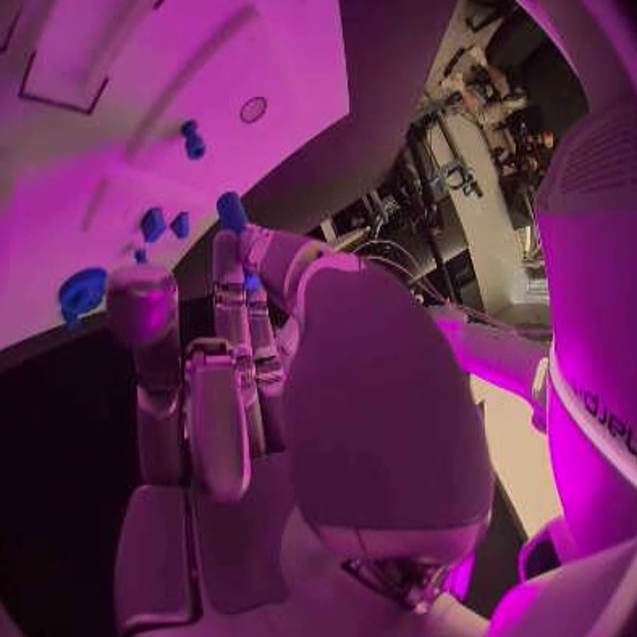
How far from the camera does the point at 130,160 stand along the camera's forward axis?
3.86 inches

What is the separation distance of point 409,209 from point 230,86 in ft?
1.91

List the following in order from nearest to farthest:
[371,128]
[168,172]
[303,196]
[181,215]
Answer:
1. [168,172]
2. [181,215]
3. [371,128]
4. [303,196]

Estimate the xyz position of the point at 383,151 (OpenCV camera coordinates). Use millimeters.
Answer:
(135, -267, 377)

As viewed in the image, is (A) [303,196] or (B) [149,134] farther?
(A) [303,196]

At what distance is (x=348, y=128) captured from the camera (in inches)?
9.72

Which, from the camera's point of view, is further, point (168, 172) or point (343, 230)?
point (343, 230)

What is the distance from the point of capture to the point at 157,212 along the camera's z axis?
15.2 centimetres

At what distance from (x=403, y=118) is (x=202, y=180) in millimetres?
316

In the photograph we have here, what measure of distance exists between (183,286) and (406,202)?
2.004 feet

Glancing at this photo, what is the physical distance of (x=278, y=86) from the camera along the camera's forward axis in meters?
0.13

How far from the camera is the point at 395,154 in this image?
428 mm

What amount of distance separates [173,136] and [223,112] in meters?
0.04

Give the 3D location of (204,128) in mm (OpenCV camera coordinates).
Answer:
(-80, -112, 121)

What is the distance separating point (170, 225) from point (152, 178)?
69 mm

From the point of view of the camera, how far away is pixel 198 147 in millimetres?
111

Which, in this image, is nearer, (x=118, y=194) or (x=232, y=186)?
(x=118, y=194)

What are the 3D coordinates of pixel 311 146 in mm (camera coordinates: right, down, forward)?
(-7, -175, 242)

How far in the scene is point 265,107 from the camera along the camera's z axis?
0.14m

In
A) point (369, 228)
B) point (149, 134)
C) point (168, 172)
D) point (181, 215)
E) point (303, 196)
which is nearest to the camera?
point (149, 134)

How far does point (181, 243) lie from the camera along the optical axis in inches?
9.64

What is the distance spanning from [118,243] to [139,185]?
0.225ft

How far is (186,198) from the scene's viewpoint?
17.7cm
